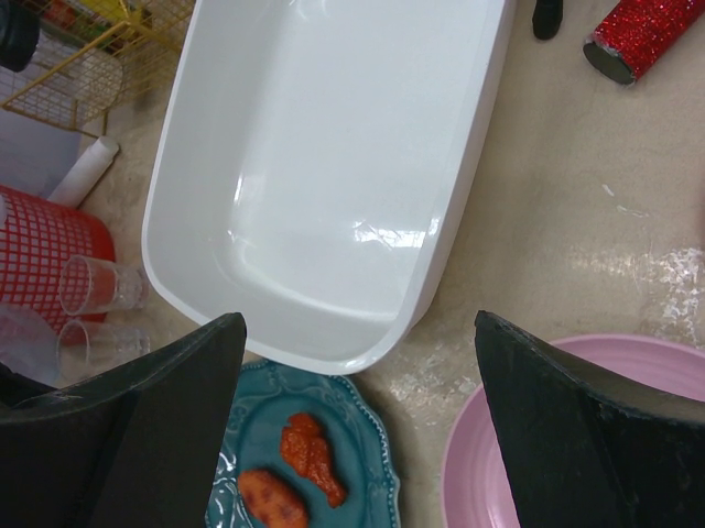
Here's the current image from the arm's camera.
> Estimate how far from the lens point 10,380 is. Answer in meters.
0.306
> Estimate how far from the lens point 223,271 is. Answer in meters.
0.414
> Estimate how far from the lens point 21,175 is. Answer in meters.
0.501
